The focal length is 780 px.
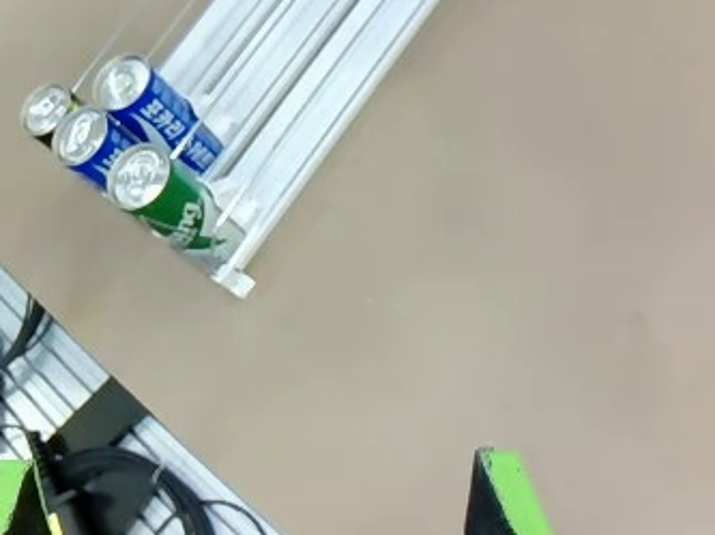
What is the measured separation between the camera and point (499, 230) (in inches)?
23.63

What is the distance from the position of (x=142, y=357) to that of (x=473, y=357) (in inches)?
11.17

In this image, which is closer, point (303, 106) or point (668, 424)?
point (668, 424)

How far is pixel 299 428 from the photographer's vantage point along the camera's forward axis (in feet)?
1.959

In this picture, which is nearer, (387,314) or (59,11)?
(387,314)

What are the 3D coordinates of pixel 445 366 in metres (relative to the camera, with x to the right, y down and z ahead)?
(0.066, 0.074, 0.580)

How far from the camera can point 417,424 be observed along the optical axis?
571 mm

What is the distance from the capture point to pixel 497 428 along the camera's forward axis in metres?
0.554

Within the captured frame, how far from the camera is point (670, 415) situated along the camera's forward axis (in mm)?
521

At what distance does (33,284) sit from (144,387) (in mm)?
176

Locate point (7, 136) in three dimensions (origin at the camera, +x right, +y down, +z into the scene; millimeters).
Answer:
(-386, -144, 796)

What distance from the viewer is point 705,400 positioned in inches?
20.31

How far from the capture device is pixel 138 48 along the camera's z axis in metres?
0.774

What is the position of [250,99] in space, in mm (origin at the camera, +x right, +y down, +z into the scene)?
(-97, -153, 699)

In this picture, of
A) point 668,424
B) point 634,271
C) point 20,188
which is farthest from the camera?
point 20,188

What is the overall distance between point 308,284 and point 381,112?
0.529ft

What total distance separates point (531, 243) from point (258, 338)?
23.0 centimetres

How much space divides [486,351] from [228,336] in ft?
0.697

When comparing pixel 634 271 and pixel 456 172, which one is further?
pixel 456 172

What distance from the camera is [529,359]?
0.564 m

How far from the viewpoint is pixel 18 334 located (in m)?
0.854

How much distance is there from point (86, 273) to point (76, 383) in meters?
0.203

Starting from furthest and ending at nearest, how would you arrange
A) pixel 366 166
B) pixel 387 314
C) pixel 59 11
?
1. pixel 59 11
2. pixel 366 166
3. pixel 387 314
